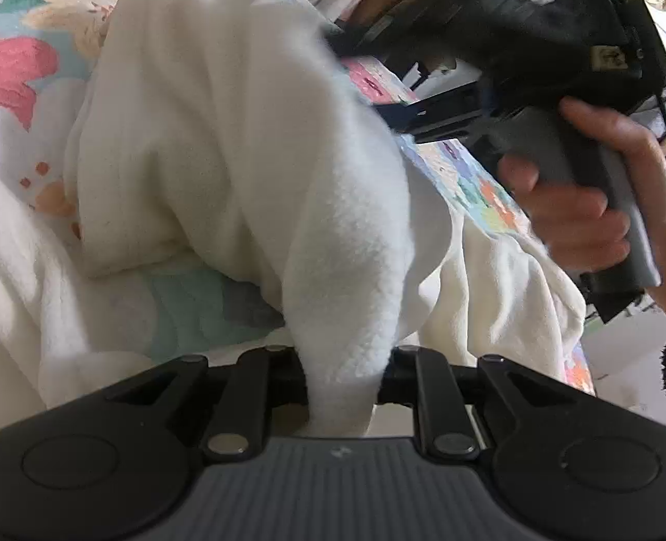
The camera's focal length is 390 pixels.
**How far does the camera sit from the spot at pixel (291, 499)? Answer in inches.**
2.0in

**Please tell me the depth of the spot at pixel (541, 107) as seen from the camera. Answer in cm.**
15.9cm

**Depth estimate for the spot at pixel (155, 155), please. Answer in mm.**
138mm

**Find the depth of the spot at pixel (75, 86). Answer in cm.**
17.5cm

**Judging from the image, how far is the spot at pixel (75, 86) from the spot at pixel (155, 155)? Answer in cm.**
11.3cm

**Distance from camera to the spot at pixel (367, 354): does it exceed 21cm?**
no

